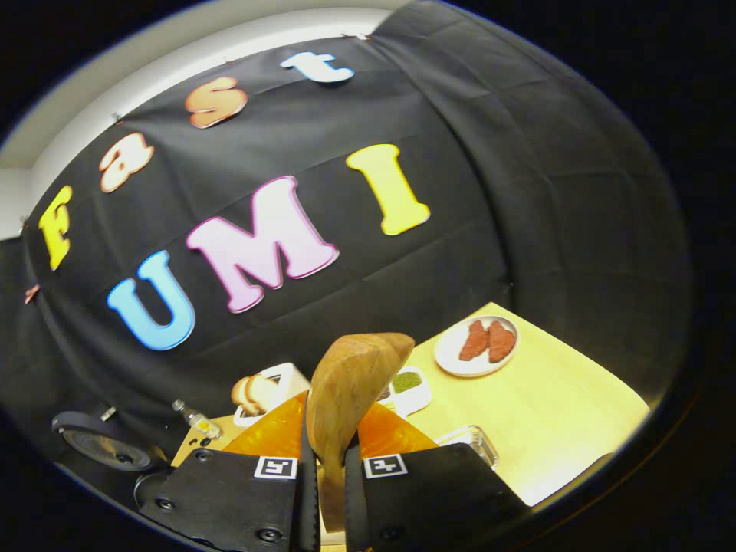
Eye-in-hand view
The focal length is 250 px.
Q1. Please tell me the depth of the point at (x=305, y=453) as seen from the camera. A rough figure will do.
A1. ~8 centimetres

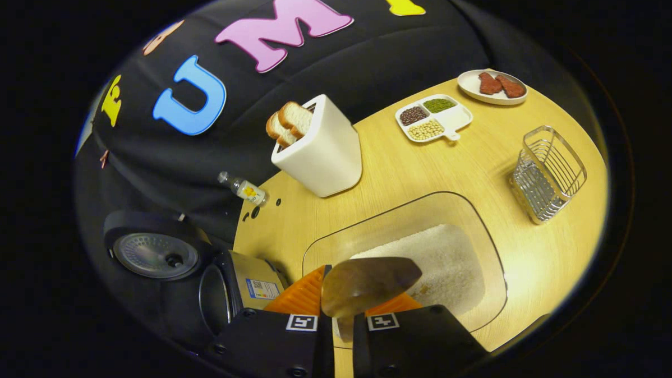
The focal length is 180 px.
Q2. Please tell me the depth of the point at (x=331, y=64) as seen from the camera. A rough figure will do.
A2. ~44 centimetres

